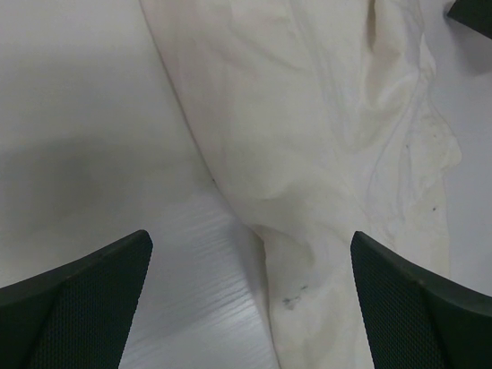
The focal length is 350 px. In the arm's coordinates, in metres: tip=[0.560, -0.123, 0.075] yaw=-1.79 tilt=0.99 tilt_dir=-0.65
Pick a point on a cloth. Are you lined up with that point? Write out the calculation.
Cloth: pixel (301, 78)
Spot straight below the gripper: (198, 226)
Error right in the image ≈ 0.067 m
Error up in the image ≈ 0.092 m
Image right, in the arm's axes = (cos(yaw), sin(yaw)) = (cos(-1.79), sin(-1.79)) = (-0.217, -0.976)
Image up, in the arm's axes = (-sin(yaw), cos(yaw)) = (0.976, -0.217)
Move = error right × image right + error up × image up = 0.067 × (-0.217, -0.976) + 0.092 × (0.976, -0.217) = (0.075, -0.085) m
Target = tip + move = (0.560, -0.123) + (0.075, -0.085) = (0.635, -0.208) m
Length of the move = √(0.075² + (-0.085)²) = 0.113 m
Lined up (within 0.02 m)? 0.113 ≥ 0.02, so no
